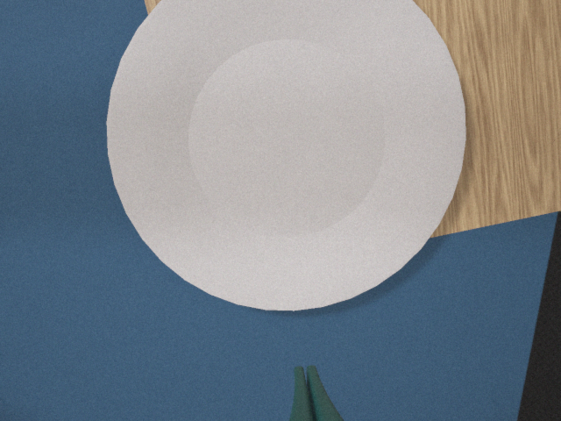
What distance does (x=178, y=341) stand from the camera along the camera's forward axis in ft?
1.264

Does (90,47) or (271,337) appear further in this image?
(271,337)

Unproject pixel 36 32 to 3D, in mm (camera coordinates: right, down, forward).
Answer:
(-162, -119, 326)

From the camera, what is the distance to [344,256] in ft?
1.181

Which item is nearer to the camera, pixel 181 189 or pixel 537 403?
pixel 181 189

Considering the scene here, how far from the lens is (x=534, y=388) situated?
4.891 feet

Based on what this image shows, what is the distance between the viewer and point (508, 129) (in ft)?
1.159

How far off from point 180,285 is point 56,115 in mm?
150

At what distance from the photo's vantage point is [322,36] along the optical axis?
32.8 cm

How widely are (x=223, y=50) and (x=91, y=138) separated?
0.364 feet

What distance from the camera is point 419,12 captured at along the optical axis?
313mm

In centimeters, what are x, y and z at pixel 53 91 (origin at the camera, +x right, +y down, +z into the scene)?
(-15.6, -8.1, 33.6)

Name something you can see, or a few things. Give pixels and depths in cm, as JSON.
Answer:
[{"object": "plate", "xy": [286, 144], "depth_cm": 34.6}]

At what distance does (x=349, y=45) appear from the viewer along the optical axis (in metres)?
0.329

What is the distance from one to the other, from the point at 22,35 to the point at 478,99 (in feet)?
1.032

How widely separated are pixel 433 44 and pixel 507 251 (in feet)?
0.552

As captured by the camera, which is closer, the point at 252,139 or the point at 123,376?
the point at 252,139

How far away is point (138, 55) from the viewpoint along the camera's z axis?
1.032ft
